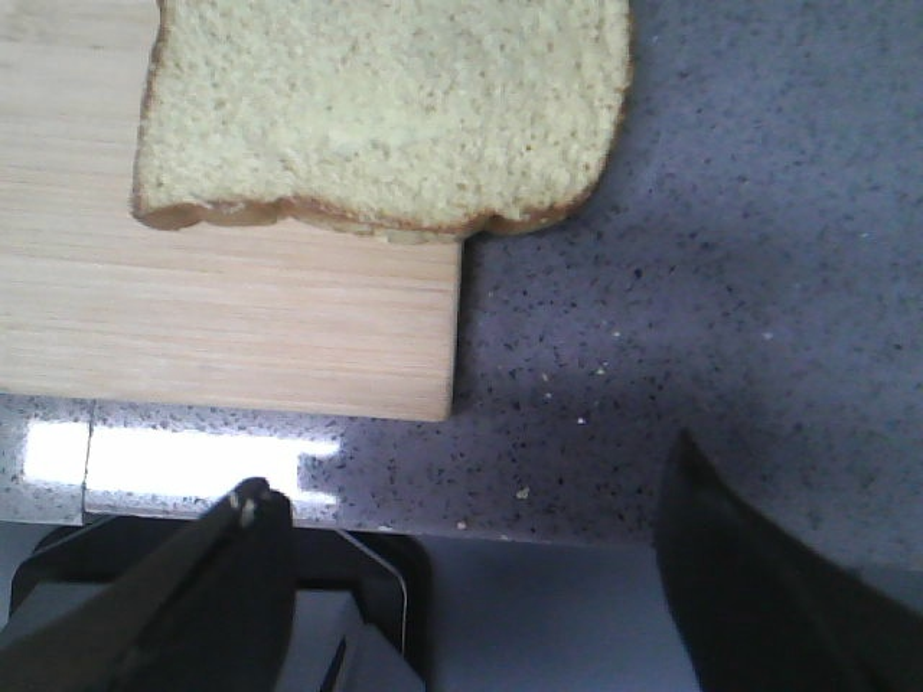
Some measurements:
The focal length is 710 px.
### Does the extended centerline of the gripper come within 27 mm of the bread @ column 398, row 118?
No

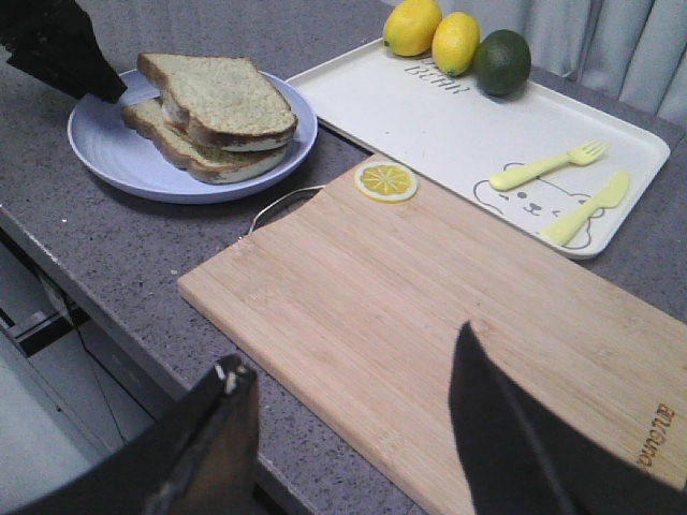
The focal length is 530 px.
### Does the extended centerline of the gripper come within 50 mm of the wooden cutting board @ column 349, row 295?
No

